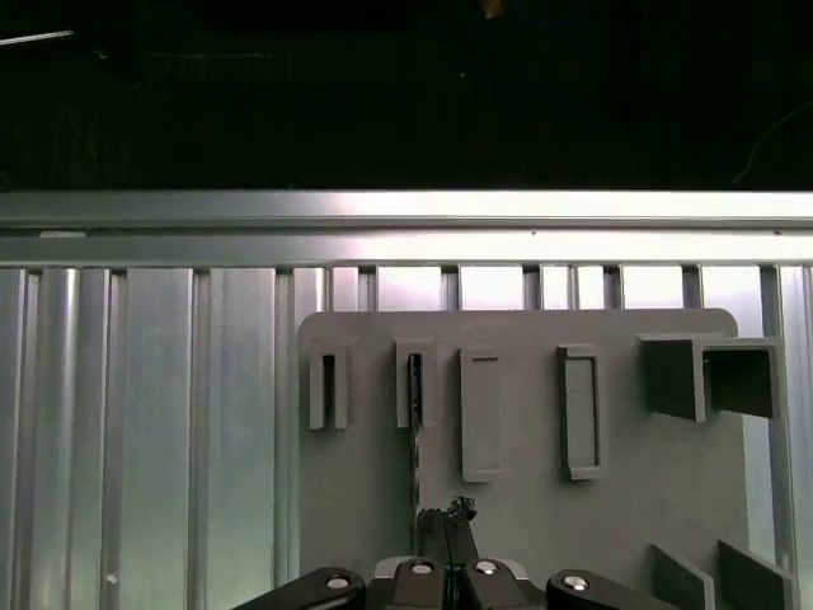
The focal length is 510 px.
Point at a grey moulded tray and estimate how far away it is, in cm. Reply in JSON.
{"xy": [586, 426], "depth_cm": 22.3}
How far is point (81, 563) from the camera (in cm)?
22.9
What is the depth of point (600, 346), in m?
0.23
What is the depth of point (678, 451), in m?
0.23
